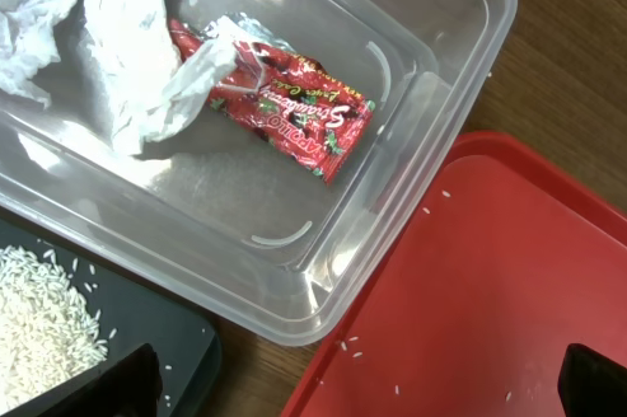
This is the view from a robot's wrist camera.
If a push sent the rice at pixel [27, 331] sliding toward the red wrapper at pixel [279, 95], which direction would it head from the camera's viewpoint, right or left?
right
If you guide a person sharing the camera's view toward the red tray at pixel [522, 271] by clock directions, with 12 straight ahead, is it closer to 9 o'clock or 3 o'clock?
3 o'clock
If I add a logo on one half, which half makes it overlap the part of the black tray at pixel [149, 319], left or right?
left
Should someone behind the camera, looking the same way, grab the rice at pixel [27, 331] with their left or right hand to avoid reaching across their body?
left
